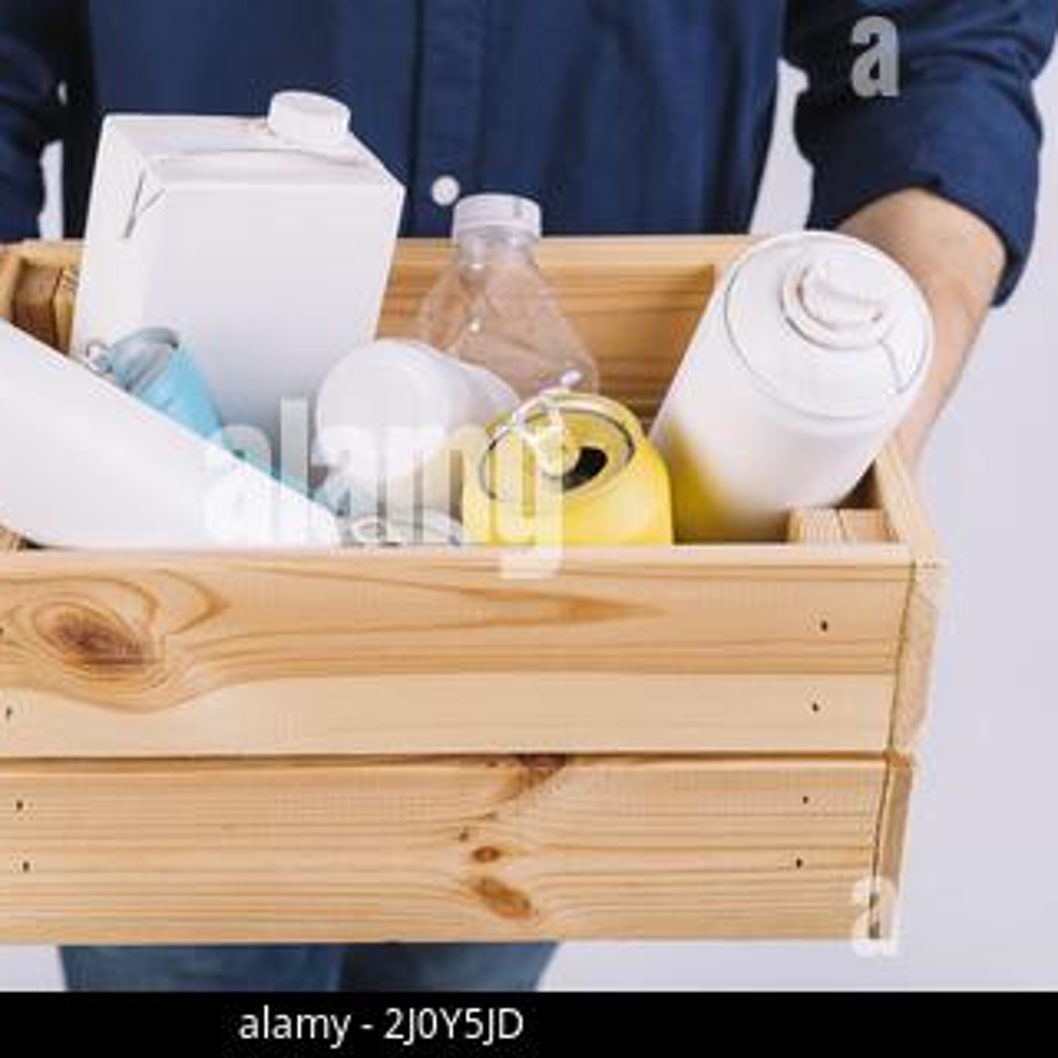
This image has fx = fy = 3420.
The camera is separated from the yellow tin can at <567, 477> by 1115mm.
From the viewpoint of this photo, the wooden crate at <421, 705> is 1111mm away.
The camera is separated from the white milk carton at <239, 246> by 1140mm.
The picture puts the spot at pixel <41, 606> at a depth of 1086mm.
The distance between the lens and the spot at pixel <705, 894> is 1163mm.
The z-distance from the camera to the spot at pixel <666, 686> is 1106mm.
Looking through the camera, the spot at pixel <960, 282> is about 1347mm away.
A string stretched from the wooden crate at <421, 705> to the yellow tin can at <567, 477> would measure 88mm.
